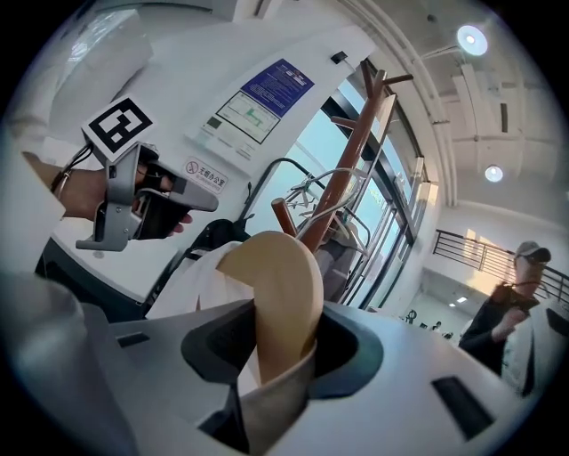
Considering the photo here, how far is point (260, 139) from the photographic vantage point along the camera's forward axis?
2.072ft

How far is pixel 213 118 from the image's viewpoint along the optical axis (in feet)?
1.680

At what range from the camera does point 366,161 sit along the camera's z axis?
1.435 metres

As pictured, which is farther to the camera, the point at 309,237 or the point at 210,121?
the point at 210,121

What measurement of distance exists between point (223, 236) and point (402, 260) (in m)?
3.709

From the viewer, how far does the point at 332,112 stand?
3.634 ft

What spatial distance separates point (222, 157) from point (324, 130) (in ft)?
3.697

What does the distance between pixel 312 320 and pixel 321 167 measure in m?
1.360

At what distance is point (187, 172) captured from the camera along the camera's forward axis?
0.565m

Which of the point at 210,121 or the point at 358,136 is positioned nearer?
the point at 358,136

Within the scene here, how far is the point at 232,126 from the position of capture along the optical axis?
1.836 feet

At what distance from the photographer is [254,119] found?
0.592m

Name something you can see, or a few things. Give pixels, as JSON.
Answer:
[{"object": "hanger", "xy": [280, 285]}]

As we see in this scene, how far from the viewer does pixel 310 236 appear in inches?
8.05

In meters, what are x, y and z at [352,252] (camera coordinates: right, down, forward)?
(0.405, 0.139, 0.769)

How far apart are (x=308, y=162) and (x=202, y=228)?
1027mm

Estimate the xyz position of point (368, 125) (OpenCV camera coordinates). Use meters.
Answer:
(0.159, -0.202, 0.197)

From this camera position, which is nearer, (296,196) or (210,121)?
(210,121)
